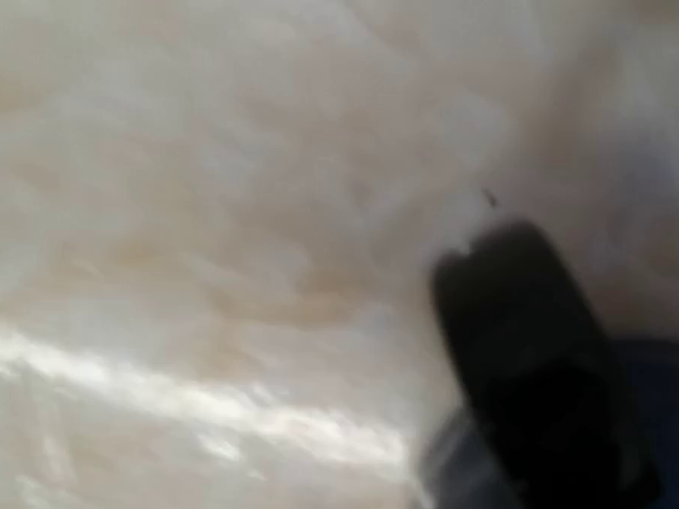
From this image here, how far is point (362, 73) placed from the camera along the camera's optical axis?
13.9 centimetres

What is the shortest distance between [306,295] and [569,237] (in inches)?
2.04

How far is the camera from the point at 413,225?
0.145 metres

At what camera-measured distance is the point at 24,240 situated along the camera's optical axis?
0.155 metres

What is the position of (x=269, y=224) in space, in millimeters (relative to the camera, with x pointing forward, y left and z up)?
(148, 13, 6)

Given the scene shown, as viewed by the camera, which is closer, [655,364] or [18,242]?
[655,364]

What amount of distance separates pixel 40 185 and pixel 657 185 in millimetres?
121

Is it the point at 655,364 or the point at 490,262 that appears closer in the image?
the point at 655,364

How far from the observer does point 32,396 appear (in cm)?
16.3

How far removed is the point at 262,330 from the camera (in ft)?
0.503

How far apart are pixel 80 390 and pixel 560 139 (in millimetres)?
112

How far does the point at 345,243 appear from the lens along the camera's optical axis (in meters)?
0.147

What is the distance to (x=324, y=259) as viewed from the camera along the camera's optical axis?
0.148 m

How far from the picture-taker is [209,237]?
0.492 feet

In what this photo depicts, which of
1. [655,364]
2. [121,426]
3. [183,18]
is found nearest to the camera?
[655,364]

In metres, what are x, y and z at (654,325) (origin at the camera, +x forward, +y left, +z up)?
(0.144, -0.062, -0.014)

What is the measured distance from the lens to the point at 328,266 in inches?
5.86

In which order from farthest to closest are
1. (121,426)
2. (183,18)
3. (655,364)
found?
1. (121,426)
2. (183,18)
3. (655,364)

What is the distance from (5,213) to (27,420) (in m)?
0.047

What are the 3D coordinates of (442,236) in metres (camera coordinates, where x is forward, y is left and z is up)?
(0.145, -0.019, 0.003)

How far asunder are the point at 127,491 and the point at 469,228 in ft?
0.313

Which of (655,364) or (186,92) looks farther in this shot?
(186,92)

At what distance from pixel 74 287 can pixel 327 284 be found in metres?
0.053
